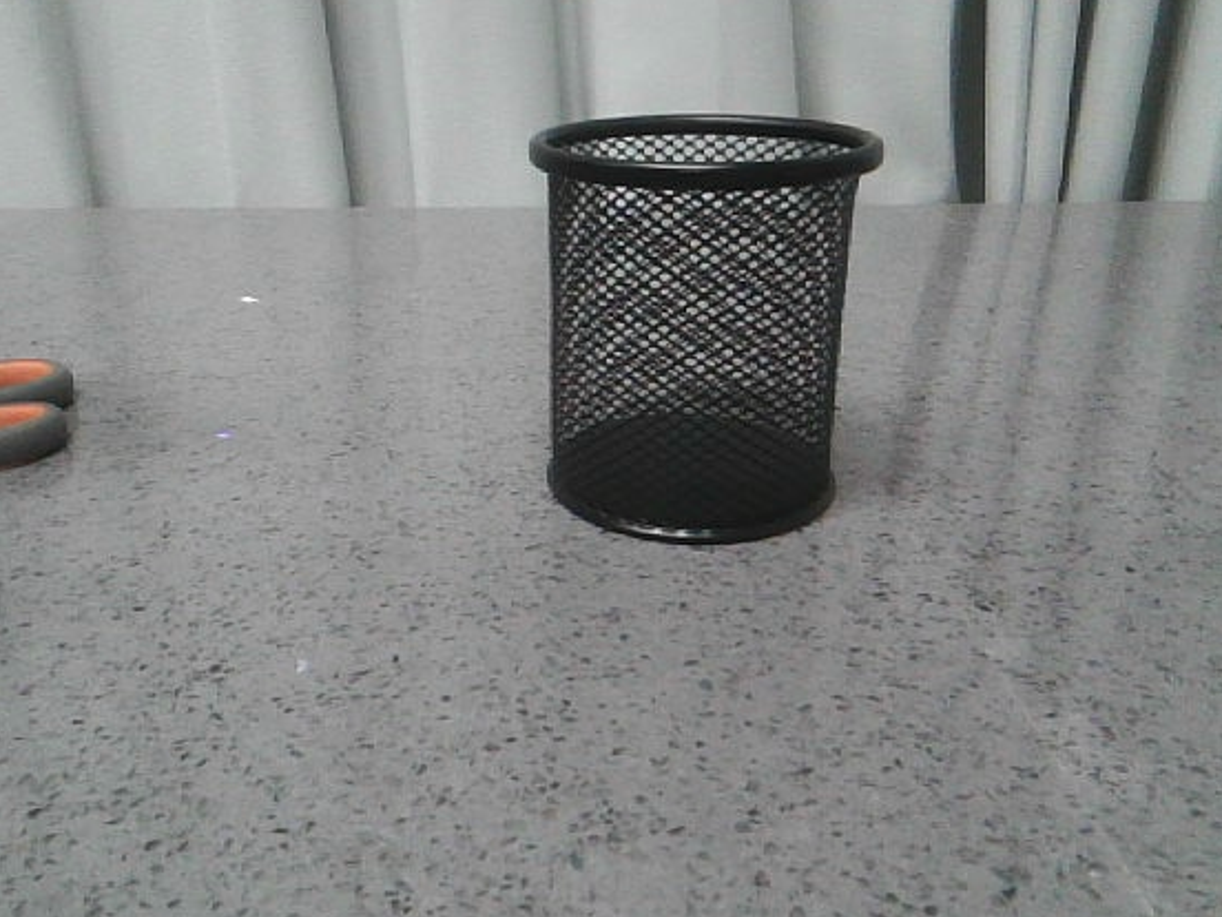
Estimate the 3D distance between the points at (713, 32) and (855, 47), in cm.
11.1
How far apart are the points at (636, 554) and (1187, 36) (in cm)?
60.9
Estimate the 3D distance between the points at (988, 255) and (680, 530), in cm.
50.6
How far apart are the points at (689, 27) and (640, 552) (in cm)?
44.8
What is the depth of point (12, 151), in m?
0.66
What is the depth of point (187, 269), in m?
0.72
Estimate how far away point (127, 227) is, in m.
0.71
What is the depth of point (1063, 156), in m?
0.68
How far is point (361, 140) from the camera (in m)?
0.70
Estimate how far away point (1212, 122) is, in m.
0.66
